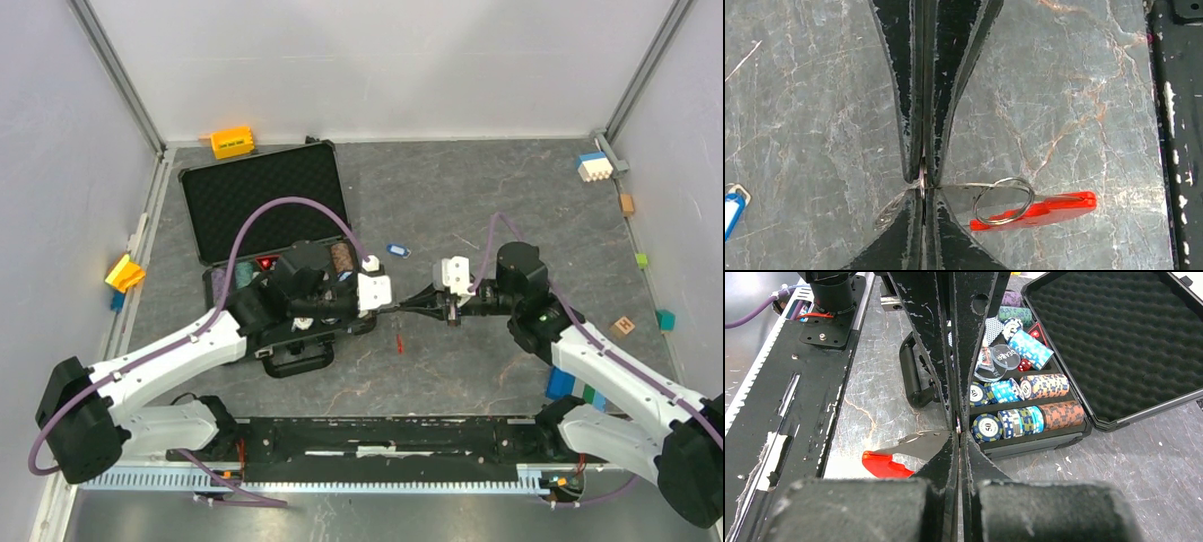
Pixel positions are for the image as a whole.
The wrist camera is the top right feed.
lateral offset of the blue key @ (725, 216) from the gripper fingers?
Left 18.1 cm.

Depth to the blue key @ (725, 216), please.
37.7 cm.

